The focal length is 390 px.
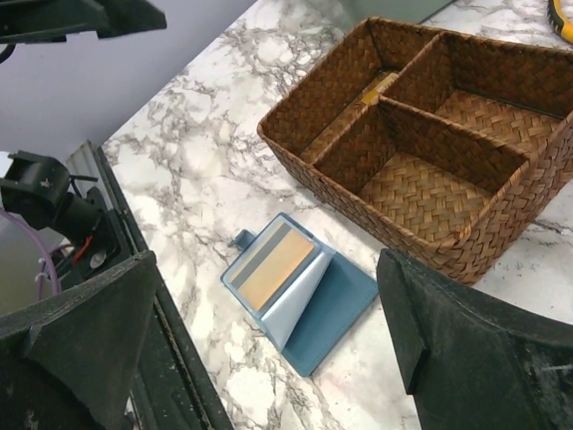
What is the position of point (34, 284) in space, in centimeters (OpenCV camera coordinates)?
(-40.9, 11.3, 62.6)

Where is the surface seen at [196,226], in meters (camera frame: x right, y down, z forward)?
(-0.118, 0.016, 0.513)

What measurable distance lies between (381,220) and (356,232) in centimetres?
9.2

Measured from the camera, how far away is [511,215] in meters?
0.284

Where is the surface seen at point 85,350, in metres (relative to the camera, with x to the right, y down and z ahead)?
(-0.050, 0.034, 0.096)

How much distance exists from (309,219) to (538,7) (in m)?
0.353

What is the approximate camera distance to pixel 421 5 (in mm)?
489

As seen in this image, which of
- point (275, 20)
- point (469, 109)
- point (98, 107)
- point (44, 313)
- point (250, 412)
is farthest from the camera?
point (98, 107)

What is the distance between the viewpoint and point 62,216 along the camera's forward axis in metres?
0.560

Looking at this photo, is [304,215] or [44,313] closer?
[44,313]

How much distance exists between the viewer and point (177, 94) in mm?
749

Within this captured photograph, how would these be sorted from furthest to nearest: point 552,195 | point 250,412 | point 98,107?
point 98,107 → point 250,412 → point 552,195

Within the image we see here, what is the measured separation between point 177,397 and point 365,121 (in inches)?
12.95

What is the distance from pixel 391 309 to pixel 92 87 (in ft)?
2.707

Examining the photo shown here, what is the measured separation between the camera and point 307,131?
0.476 metres

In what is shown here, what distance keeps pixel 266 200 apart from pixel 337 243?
12.1cm

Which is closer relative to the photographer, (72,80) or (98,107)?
(72,80)

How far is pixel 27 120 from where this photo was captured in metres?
0.753

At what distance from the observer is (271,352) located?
14.45 inches

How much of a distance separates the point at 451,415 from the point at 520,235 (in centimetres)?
27.3

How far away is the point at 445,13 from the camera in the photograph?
502 mm

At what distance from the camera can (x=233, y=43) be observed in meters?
0.751
